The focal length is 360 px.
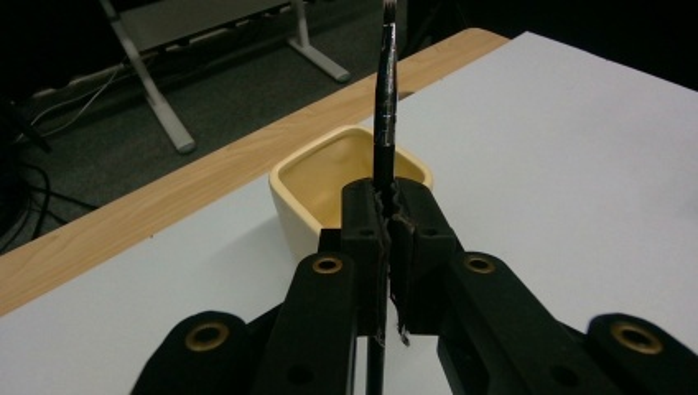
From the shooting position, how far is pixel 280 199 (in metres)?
0.218

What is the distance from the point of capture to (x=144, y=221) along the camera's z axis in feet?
1.244

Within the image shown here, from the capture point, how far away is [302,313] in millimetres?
60

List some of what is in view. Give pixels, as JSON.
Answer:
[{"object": "thin dark brush", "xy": [387, 107]}]

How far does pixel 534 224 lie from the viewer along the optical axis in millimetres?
322

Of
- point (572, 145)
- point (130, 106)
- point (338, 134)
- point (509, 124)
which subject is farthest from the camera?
point (130, 106)

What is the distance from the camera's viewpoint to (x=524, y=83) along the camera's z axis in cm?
46.5

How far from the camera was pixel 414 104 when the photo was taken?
1.472 feet

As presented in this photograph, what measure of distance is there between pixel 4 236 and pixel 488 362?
1648 mm

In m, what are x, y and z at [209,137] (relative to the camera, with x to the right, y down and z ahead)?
(-0.561, -0.244, 1.439)

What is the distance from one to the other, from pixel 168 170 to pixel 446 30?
48.40 inches

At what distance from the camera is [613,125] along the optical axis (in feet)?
1.314

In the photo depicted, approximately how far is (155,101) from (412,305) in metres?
1.708

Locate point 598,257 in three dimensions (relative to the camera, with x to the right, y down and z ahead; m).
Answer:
(0.209, 0.050, 0.297)

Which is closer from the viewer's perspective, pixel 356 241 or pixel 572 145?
pixel 356 241

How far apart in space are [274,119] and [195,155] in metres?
0.345

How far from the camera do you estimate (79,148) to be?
1453 millimetres

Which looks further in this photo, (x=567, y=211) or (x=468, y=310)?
(x=567, y=211)
